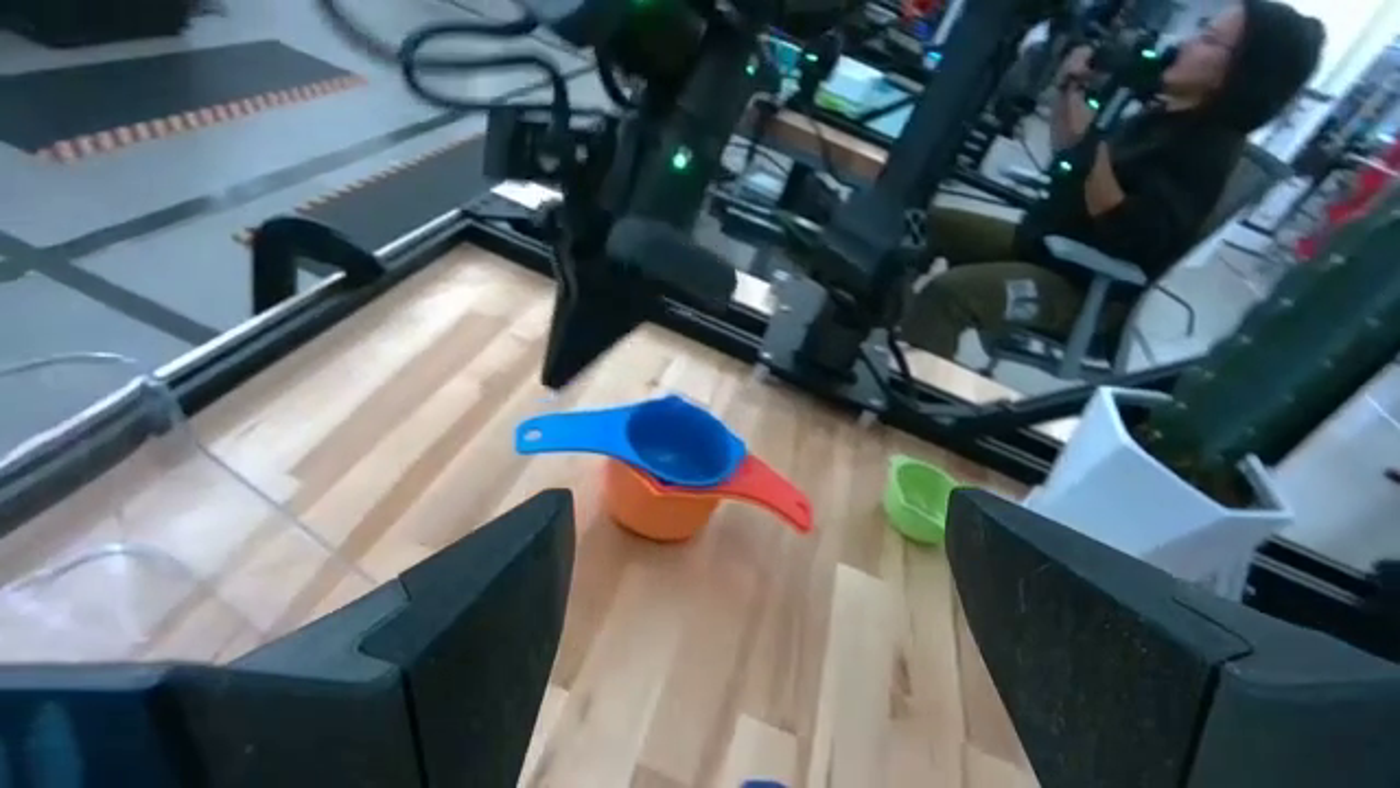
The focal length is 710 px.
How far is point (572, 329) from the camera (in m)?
0.374
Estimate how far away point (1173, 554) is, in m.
0.488
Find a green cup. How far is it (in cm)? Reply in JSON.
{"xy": [922, 489], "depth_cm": 57.2}
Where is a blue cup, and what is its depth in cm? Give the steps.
Location: (659, 434)
Endpoints: (546, 414), (746, 455)
Apparent span = sqrt((746 - 546)**2 + (455 - 414)**2) = 204 px
Physical span ~ 12.8 cm
Depth = focal length * physical span / apparent span = 710 * 12.8 / 204 = 44.5 cm
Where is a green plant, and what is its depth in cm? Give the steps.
Location: (1315, 340)
Endpoints: (1258, 305), (1349, 397)
Apparent span = sqrt((1349 - 1258)**2 + (397 - 305)**2) = 129 px
Physical span ~ 8.1 cm
Depth = focal length * physical span / apparent span = 710 * 8.1 / 129 = 44.6 cm
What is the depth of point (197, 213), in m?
2.040
